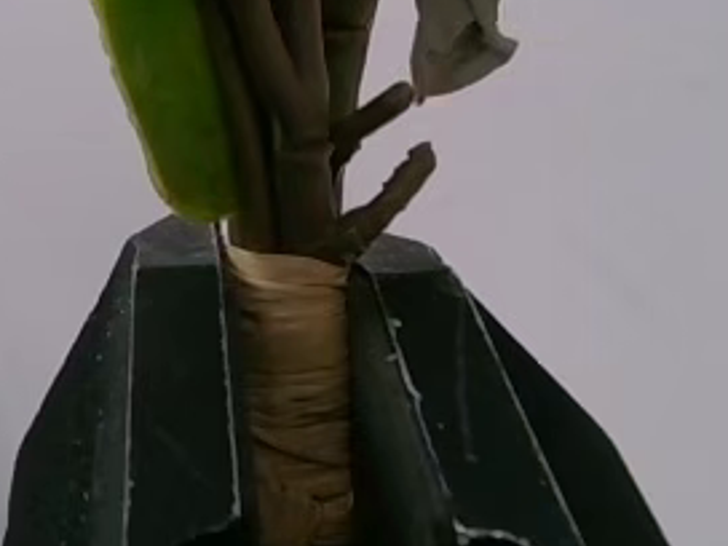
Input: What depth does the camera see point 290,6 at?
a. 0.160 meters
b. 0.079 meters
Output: b.
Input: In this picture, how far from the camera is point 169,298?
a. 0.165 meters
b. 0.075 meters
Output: b.
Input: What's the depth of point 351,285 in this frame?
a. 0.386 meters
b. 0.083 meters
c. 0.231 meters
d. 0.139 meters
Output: b.
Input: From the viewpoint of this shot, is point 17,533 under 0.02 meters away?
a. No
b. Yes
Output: a.
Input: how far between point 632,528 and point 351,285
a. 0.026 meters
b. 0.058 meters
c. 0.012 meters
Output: a.
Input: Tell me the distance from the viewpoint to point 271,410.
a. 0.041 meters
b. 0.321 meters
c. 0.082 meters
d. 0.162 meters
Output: c.
